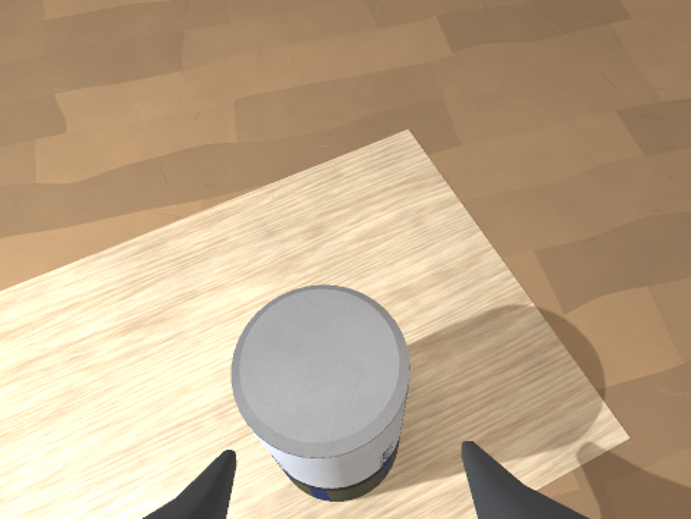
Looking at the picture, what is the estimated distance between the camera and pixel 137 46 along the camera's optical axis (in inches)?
18.95

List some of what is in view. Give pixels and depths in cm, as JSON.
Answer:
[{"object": "can", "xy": [324, 388], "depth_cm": 20.2}]

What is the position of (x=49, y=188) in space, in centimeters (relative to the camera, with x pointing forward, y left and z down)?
(41.0, 21.2, -5.1)

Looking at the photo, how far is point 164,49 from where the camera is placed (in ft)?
1.568

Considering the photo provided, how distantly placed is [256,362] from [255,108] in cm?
28.0

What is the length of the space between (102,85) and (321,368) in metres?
0.362

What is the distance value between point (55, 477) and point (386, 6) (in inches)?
16.86

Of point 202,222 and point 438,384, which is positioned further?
point 202,222

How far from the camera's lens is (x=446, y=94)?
1.438 feet

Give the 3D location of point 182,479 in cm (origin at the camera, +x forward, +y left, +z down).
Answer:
(30.5, 8.7, 11.7)

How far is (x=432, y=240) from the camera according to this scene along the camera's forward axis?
0.373 metres

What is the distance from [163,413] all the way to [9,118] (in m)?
0.280

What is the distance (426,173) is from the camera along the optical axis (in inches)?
15.75

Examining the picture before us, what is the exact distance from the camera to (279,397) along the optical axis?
0.201m

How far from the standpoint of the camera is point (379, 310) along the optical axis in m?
0.217

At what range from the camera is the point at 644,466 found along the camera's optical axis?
0.299m
